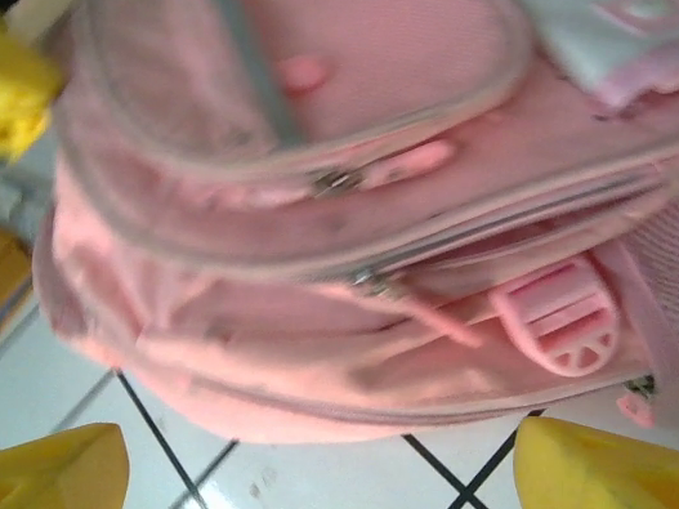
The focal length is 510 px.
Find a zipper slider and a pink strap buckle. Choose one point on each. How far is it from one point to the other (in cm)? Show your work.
Zipper slider: at (376, 286), depth ≈ 16.2 cm
Pink strap buckle: at (557, 311), depth ≈ 16.1 cm
Gap in the image plane ≈ 5.8 cm
Depth gap = 16.2 − 16.1 = 0.1 cm
Total distance = √(gap in the image plane² + depth gap²) = √(5.8² + 0.1²) = 5.8 cm
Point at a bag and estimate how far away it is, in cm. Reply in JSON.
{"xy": [348, 190], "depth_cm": 16.5}
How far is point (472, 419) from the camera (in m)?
0.178
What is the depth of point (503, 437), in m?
0.219
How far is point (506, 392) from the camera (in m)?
0.169
